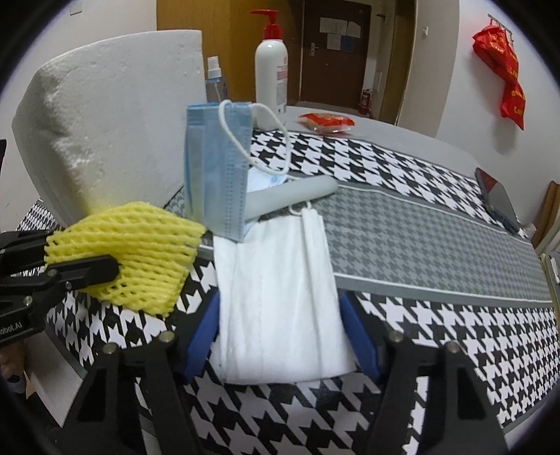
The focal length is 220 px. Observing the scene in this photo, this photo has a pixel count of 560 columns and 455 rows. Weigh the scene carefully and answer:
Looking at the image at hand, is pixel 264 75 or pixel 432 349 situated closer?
pixel 432 349

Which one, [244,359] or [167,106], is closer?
[244,359]

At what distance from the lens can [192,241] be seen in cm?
12.4

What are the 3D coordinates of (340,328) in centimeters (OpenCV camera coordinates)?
(3.2, 4.8, 10.3)

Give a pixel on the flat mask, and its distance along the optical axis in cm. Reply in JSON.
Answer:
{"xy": [277, 298], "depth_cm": 11.9}

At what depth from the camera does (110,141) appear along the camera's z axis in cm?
9.8

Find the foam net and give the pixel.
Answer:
(123, 259)

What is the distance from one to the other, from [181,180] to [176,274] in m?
0.113

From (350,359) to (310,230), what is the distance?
0.291 ft

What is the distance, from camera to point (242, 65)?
111.9 cm

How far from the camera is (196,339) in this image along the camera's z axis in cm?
7.6

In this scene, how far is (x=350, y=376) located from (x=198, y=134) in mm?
158

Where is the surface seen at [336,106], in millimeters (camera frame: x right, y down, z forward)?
(949, -2236, 3064)

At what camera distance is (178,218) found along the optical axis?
121 millimetres

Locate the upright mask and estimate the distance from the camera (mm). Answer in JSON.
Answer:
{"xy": [217, 165], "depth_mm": 118}

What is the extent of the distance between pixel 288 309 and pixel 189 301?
6.3cm

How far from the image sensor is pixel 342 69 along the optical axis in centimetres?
257.6

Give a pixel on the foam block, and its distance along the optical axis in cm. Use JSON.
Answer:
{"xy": [116, 116], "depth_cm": 9.4}

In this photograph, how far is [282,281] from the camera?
0.127 m

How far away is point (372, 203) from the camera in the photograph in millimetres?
187

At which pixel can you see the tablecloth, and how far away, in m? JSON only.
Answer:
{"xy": [438, 336], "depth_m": 0.104}

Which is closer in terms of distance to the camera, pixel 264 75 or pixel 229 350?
pixel 229 350
